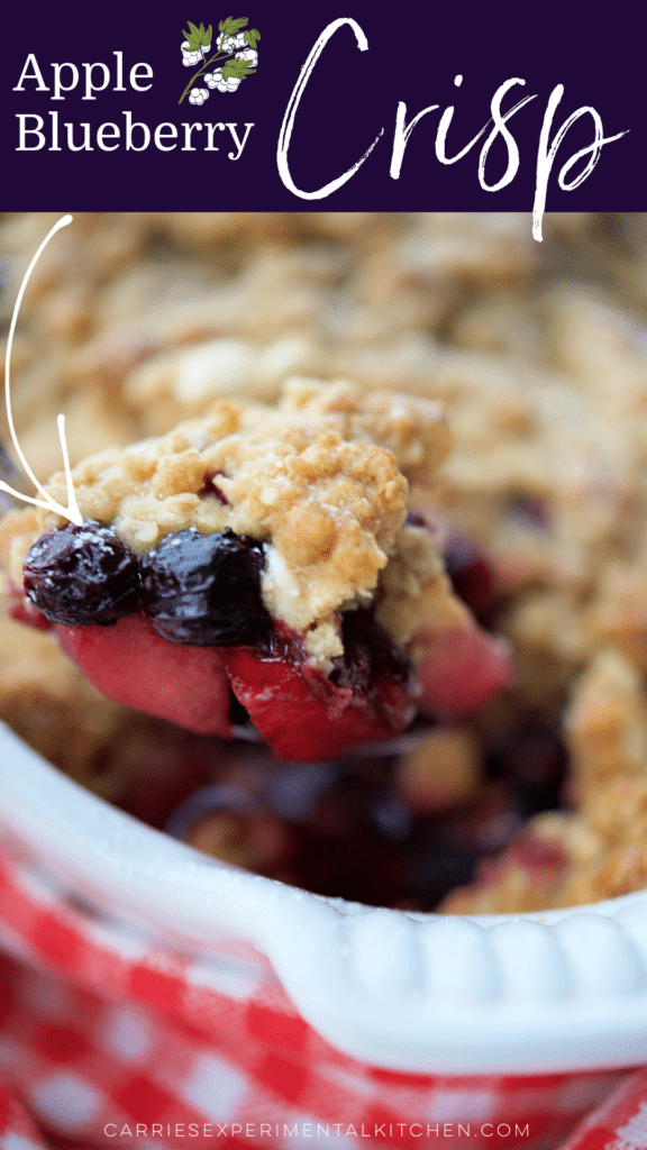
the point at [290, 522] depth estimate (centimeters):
11.3
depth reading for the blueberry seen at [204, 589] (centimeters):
11.0
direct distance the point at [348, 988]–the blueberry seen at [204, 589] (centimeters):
4.1
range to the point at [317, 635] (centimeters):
11.3
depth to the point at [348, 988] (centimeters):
10.0
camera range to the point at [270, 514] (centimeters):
11.5
